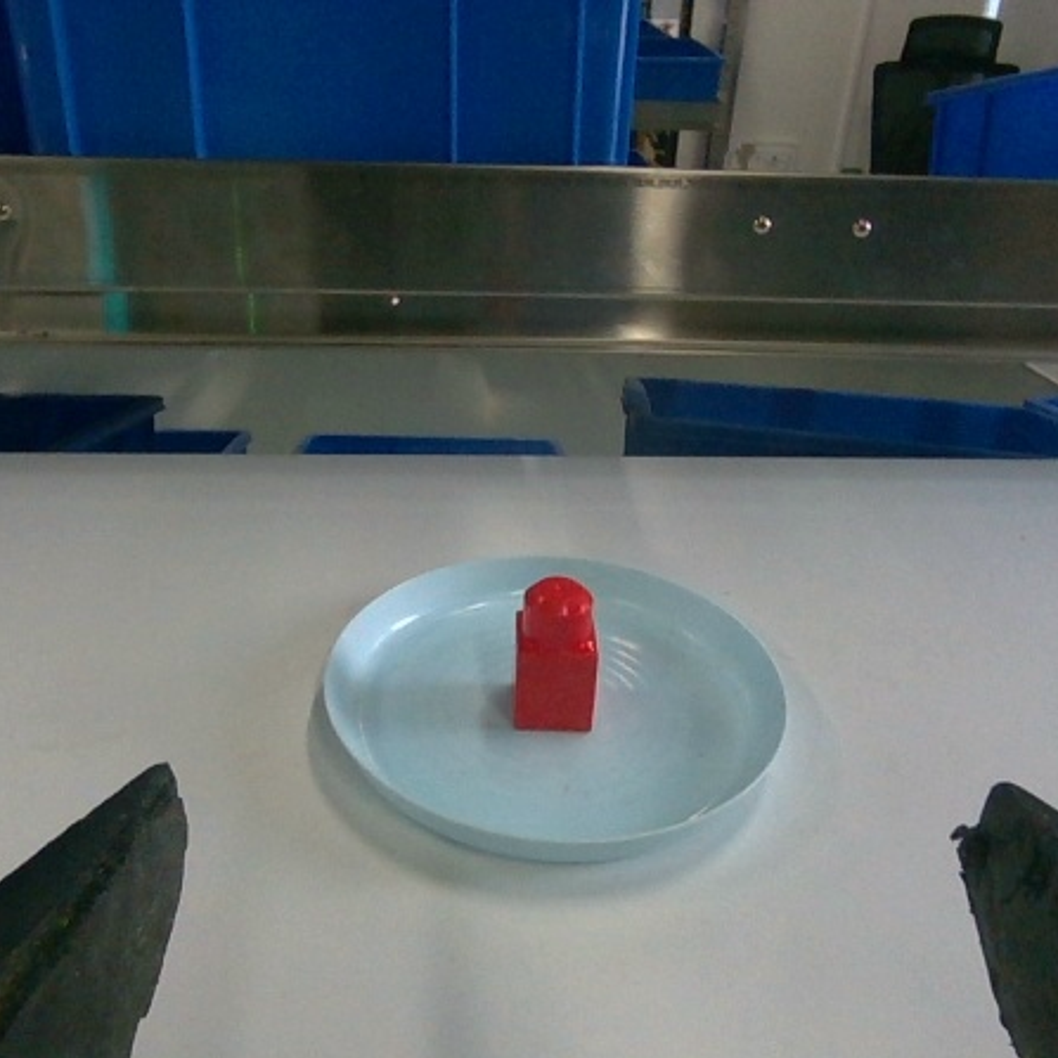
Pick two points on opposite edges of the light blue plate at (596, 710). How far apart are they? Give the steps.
Physical size: about 17.6 cm
Edge pixels: (325, 710), (786, 710)
Size in pixels = 786 - 325 = 461 px
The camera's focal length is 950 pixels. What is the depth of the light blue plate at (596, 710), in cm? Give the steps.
Depth = focal length * physical size / size in pixels = 950 * 17.6 / 461 = 36.3 cm
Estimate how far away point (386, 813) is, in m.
0.334
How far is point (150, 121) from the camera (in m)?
0.480
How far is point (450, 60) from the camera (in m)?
0.470
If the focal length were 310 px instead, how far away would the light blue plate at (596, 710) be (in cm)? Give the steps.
Depth = focal length * physical size / size in pixels = 310 * 17.6 / 461 = 11.8 cm
